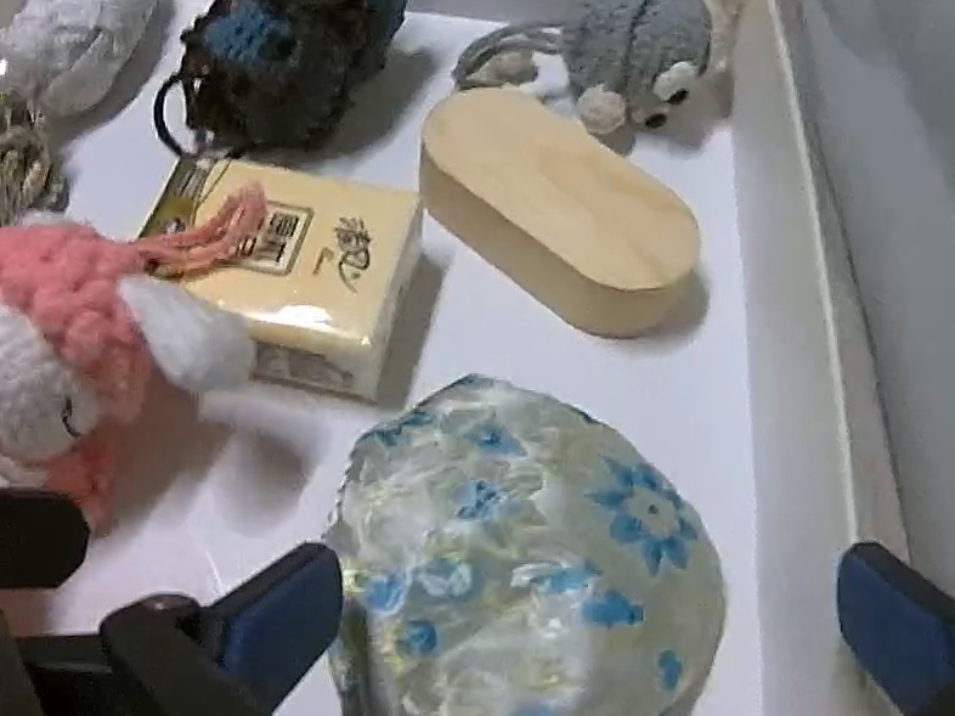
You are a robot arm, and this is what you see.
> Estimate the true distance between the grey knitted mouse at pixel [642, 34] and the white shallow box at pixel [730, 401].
My estimate is 11.8 cm.
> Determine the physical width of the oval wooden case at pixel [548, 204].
Around 4.7 cm, I'd say.
